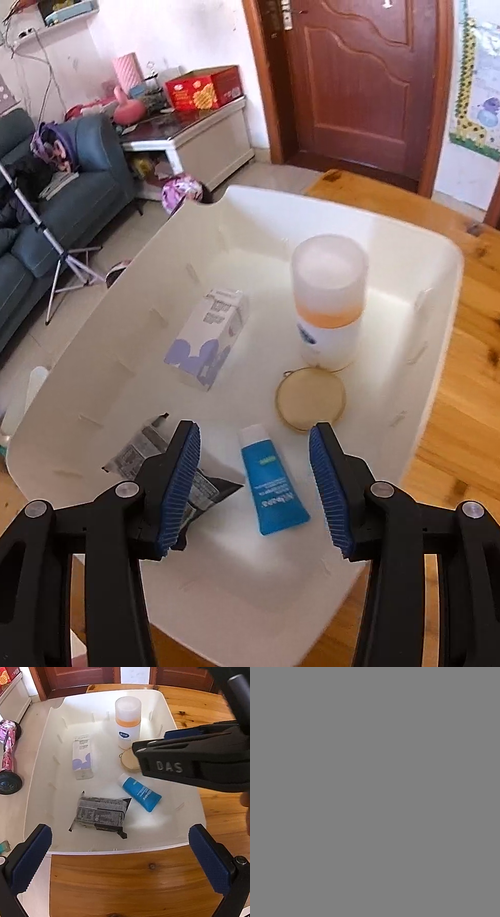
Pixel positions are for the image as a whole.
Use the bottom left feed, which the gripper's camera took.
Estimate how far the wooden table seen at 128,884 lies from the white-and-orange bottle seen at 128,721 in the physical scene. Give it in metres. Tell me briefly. About 0.272 m.
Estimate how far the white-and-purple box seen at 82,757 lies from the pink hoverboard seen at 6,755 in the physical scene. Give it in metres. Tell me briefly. About 1.044 m.
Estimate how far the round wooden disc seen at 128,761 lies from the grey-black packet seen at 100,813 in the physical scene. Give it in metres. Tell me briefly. About 0.120 m.
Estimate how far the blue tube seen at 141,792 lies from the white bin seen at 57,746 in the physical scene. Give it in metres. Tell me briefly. About 0.199 m.
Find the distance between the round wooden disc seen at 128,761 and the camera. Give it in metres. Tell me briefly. I'd say 0.315 m.
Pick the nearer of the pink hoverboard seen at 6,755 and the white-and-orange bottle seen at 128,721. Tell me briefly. The white-and-orange bottle, I think.
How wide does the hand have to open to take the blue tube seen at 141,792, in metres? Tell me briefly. 0.030 m wide.
